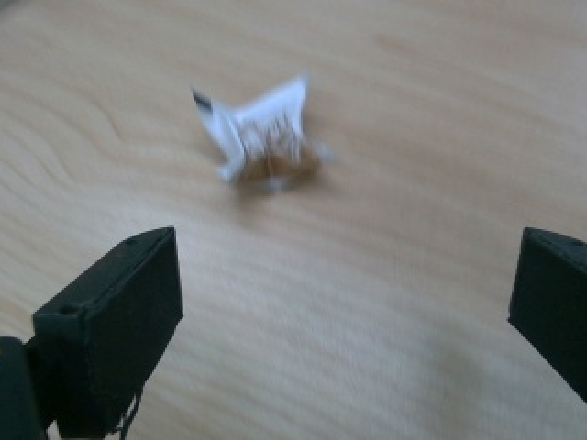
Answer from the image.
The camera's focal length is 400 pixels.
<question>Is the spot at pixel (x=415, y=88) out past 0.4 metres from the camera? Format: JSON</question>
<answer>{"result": false}</answer>
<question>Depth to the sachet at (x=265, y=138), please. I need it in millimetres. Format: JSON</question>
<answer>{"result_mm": 149}</answer>
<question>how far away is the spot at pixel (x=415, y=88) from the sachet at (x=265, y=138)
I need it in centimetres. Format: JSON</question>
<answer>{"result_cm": 7.6}</answer>
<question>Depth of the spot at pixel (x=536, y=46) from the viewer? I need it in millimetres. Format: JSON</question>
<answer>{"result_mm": 186}</answer>
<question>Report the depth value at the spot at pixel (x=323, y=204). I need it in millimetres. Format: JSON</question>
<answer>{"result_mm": 149}</answer>
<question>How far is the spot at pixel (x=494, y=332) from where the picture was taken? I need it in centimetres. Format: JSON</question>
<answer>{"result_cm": 12.2}</answer>
